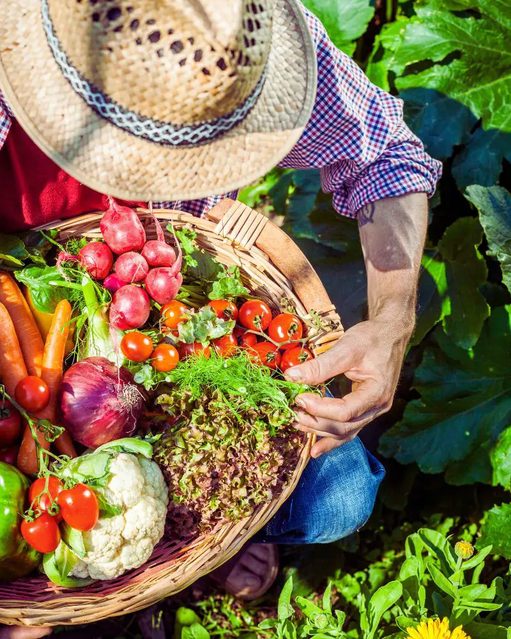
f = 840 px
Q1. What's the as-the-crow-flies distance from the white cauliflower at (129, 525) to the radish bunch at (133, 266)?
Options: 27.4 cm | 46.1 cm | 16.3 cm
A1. 27.4 cm

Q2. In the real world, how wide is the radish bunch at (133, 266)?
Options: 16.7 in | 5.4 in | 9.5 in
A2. 5.4 in

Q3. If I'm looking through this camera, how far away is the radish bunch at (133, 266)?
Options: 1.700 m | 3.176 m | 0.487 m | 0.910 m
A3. 0.910 m

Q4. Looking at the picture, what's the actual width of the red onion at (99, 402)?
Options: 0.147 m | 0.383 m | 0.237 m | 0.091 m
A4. 0.091 m

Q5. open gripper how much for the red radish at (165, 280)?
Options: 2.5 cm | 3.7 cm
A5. 3.7 cm

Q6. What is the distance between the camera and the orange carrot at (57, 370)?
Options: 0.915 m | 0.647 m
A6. 0.915 m

